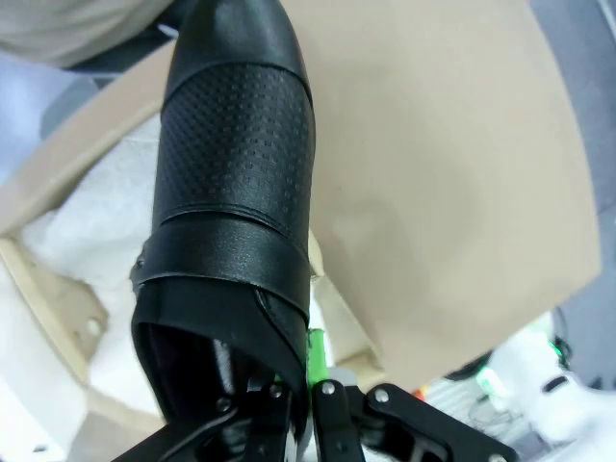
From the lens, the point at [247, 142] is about 12cm away.
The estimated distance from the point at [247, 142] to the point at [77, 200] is 24cm.
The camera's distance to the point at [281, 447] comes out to 8cm.
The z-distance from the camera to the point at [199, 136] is 12cm.
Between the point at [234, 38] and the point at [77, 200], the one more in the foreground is the point at [234, 38].
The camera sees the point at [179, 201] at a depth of 11cm.
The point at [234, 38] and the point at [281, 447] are 14cm apart.
